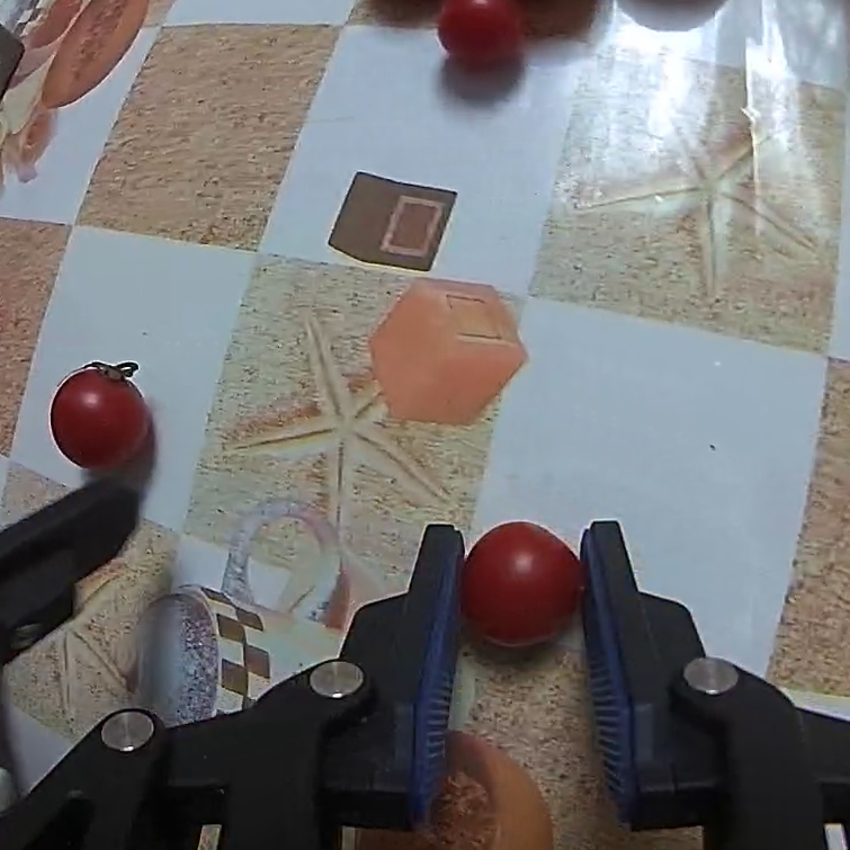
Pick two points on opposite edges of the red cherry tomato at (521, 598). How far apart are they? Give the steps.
True size ~ 2.2 cm
Endpoints: (521, 521), (521, 649)
Size in pixels = 649 - 521 = 128 px
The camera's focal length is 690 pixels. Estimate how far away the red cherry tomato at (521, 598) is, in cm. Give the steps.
Distance from the camera = focal length * true size / size in pixels = 690 * 2.2 / 128 = 11.9 cm
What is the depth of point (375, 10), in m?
0.159
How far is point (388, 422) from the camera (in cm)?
13.7
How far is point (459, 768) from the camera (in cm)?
12.1
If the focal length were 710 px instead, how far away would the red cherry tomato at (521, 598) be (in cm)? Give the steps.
Distance from the camera = focal length * true size / size in pixels = 710 * 2.2 / 128 = 12.2 cm
